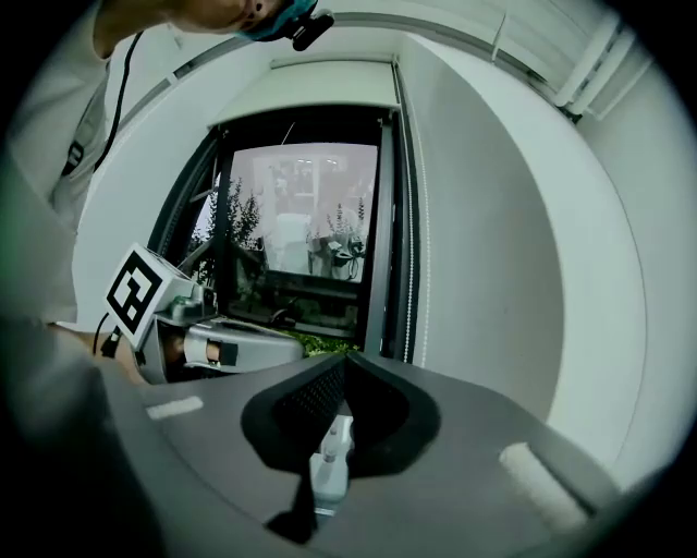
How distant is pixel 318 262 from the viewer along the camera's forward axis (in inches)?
24.94

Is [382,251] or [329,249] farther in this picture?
[329,249]

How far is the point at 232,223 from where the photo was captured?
0.648m

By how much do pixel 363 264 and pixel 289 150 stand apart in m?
0.562

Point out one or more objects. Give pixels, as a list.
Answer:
- rolled blind [310, 86]

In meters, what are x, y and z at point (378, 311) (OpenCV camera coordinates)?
(0.055, 0.067, 0.305)

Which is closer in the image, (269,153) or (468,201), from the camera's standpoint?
(468,201)

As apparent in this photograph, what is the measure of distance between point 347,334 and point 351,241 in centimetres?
38.1

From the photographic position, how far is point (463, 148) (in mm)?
145

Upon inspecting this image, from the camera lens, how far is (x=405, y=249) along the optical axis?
290 mm

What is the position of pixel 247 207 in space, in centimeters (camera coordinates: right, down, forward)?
(-44.8, -30.1, 62.5)

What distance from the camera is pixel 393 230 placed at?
1.200ft

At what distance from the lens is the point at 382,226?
0.341 metres

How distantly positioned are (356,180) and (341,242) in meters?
0.240

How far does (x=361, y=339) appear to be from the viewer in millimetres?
666

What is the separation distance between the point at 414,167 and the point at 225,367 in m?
0.471

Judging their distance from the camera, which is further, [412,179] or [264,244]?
[264,244]

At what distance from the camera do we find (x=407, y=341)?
257 mm
